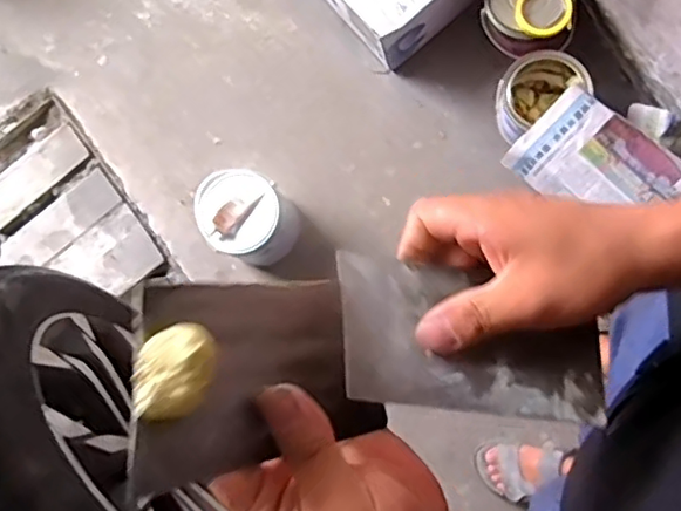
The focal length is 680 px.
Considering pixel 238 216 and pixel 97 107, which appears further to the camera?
pixel 97 107

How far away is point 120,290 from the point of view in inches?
59.45

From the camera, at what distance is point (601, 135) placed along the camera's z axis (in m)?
1.095

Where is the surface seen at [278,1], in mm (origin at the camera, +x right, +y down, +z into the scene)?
(-137, -562, 1504)

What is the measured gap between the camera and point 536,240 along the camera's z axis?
0.309m

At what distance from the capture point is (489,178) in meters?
1.396

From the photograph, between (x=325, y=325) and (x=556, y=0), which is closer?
(x=325, y=325)

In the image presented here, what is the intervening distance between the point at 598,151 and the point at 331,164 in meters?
0.574

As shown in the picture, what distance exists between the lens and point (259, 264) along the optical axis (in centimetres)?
140.1

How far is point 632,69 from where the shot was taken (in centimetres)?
131.1

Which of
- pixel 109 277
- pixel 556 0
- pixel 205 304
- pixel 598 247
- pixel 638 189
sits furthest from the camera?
pixel 109 277

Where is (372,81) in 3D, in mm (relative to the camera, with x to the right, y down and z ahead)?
(69, -376, 1463)

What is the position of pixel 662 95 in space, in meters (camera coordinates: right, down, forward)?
(0.629, -0.312, 1.296)

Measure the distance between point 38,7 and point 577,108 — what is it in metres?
1.285

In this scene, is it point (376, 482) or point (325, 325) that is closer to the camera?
point (376, 482)

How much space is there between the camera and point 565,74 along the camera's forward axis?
131.2 centimetres

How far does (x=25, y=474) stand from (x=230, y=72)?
1006mm

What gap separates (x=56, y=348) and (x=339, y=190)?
66.5cm

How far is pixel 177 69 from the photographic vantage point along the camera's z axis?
1556 mm

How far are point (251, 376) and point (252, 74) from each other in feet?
4.320

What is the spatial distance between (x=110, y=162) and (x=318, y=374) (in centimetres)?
136.6

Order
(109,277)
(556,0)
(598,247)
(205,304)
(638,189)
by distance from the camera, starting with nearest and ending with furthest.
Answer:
(205,304), (598,247), (638,189), (556,0), (109,277)

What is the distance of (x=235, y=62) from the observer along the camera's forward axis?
152.1 cm
